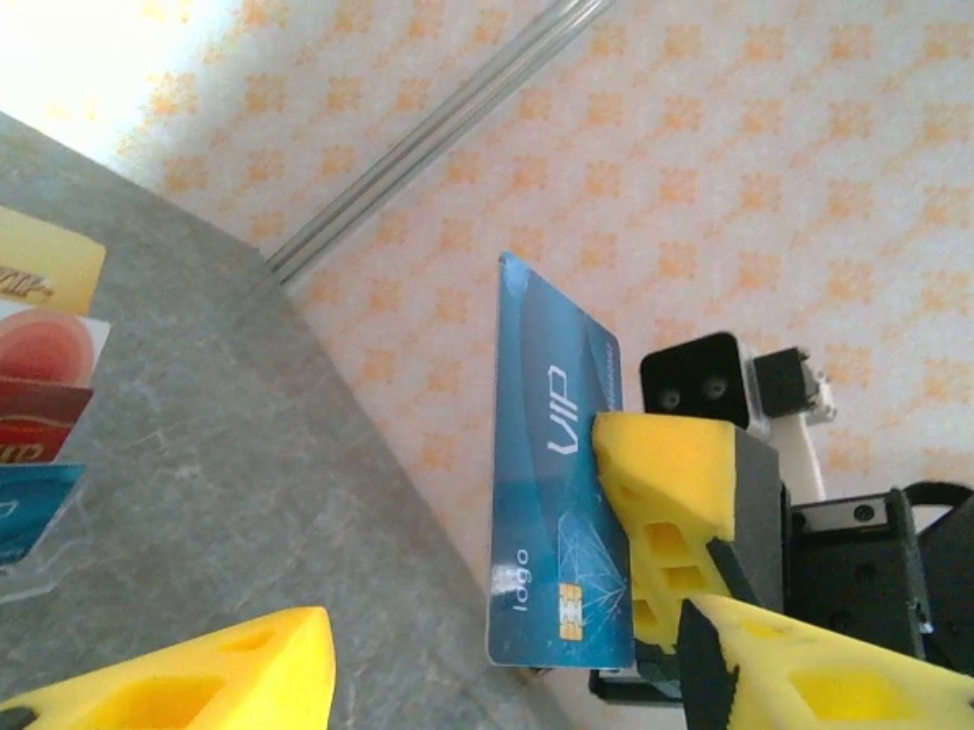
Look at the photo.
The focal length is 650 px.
**Question:** If fog creeps into the image from the bottom edge, which of the blue credit card seen at (562, 604) or the red VIP card seen at (33, 416) is swallowed first?
(A) the red VIP card
(B) the blue credit card
**Answer:** (B) the blue credit card

**Question:** Were the red VIP card seen at (33, 416) dragged directly toward the gripper, would it drift left or right in this view?
(A) left
(B) right
**Answer:** (B) right

**Question:** To drag a cursor across this photo from the blue credit card seen at (562, 604) to the red VIP card seen at (33, 416), which way would you move the mouse, left or right?
(A) left
(B) right
**Answer:** (A) left

